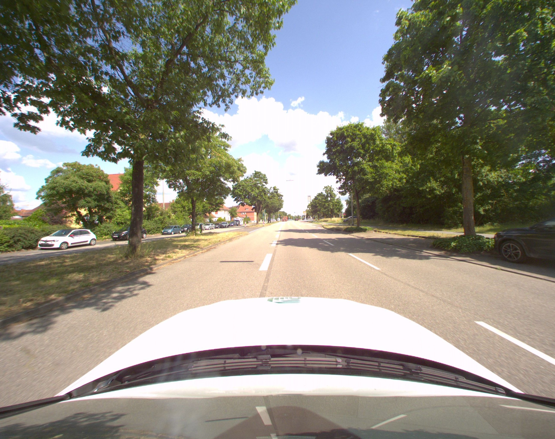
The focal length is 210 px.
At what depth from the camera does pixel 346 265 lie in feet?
23.0

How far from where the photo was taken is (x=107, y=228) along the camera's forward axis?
939 inches

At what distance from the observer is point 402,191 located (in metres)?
25.5

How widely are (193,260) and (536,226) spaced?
11233 mm

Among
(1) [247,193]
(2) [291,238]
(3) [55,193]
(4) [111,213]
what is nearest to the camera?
(2) [291,238]

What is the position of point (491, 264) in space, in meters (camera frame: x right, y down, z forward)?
(6.70, 1.44, 6.62)

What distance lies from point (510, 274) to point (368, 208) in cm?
4308

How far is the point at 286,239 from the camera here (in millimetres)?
16894

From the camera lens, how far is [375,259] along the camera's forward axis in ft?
26.1

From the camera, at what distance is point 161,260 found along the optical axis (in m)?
7.60

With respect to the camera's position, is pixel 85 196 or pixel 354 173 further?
pixel 85 196

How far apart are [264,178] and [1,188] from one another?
134ft

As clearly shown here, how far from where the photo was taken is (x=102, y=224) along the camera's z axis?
2417 centimetres

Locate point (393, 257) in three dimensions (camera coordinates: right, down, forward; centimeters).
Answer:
(452, 155, 839)

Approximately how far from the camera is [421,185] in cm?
1961

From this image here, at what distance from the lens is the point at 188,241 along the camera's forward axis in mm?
14467

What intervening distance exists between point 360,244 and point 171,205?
1639 inches

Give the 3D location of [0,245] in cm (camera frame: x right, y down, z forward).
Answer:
(-1966, 185, 1451)

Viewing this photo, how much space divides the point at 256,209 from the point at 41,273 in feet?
168

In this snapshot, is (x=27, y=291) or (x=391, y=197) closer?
(x=27, y=291)

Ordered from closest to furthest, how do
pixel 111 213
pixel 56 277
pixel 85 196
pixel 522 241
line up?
pixel 56 277, pixel 522 241, pixel 85 196, pixel 111 213

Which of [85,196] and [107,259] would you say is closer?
[107,259]

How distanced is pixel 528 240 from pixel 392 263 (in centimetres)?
378
